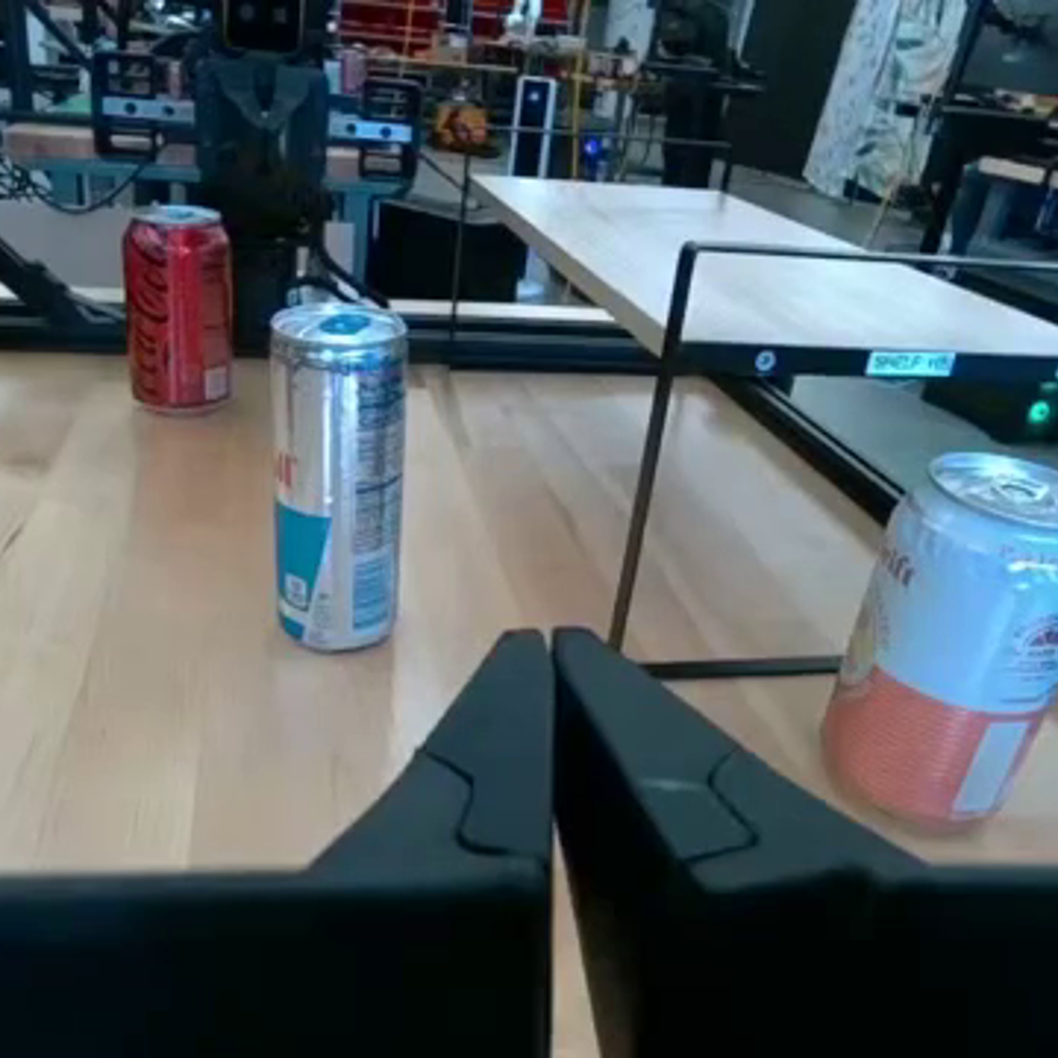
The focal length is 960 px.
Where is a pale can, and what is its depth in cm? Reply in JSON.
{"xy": [988, 583], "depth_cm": 29.0}
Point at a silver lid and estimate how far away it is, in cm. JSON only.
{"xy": [1027, 495], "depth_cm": 29.8}
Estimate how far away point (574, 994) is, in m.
0.269
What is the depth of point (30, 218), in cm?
184.2
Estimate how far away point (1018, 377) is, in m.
0.368
